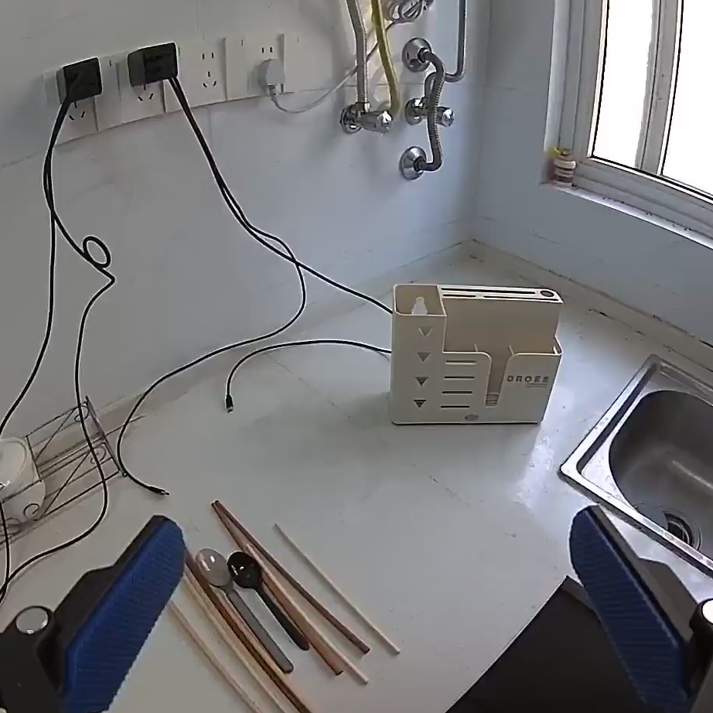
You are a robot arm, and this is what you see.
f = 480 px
Is there more horizontal room between the cream plastic utensil holder at x=473, y=359 and the right edge of the photo than between it and the left edge?
[A] yes
[B] no
B
If x were measured leftward from the right edge, which of the black spoon at x=246, y=572 and the image centre would have the higher x, the object or the centre?
[A] the object
[B] the centre
A
